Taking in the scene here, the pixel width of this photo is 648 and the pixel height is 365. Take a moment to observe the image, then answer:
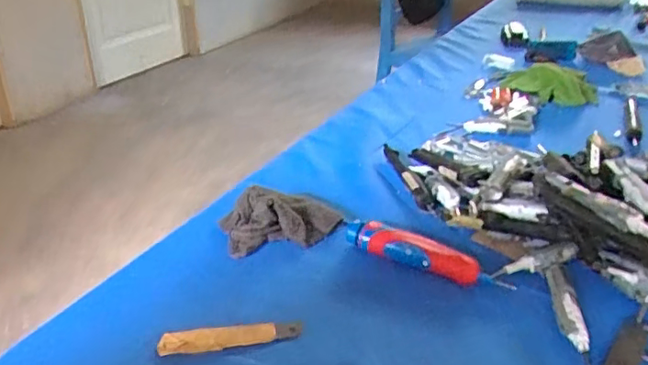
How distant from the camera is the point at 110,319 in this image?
0.48 m

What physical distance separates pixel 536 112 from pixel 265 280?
0.52 m

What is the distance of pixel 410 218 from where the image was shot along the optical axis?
62.3cm

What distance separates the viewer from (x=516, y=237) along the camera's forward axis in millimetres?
564

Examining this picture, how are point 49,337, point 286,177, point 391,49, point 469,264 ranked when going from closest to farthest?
point 49,337
point 469,264
point 286,177
point 391,49

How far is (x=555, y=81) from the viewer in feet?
2.88

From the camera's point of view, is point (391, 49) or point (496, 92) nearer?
point (496, 92)

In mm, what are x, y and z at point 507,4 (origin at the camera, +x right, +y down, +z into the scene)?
(464, -452, 1458)

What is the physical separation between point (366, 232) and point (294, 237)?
7.4 cm

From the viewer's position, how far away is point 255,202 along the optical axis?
581mm

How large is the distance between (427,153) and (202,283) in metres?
0.33

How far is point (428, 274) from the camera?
51.9cm

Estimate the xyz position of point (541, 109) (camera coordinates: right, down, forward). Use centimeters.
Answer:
(32.4, -10.9, 85.7)

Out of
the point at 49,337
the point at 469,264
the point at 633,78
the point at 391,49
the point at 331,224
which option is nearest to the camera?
the point at 49,337

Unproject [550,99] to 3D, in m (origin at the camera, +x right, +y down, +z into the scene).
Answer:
(0.346, -0.127, 0.880)

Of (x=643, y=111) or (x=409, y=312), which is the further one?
(x=643, y=111)

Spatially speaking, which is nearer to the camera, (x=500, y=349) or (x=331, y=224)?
(x=500, y=349)

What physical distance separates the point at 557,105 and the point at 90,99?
2397mm

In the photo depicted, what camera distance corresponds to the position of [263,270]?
542mm

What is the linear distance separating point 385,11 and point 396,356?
4.813ft

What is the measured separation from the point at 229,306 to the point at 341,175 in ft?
0.91

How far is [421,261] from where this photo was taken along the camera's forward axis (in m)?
0.53

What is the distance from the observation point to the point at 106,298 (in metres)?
0.51
